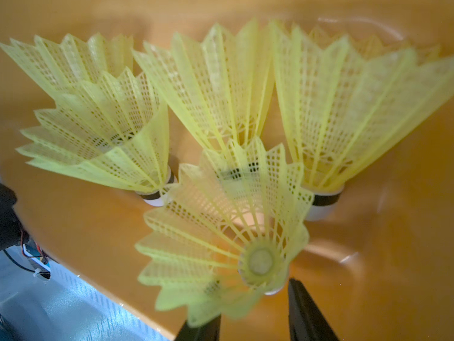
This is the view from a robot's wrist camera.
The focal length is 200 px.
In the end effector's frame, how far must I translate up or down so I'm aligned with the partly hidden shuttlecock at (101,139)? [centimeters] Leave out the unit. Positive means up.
5.0
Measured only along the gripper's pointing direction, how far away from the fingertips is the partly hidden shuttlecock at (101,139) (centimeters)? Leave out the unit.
5.3
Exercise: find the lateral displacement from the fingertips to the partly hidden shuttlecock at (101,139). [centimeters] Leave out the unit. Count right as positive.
-8.7
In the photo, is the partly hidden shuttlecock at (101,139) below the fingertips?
no
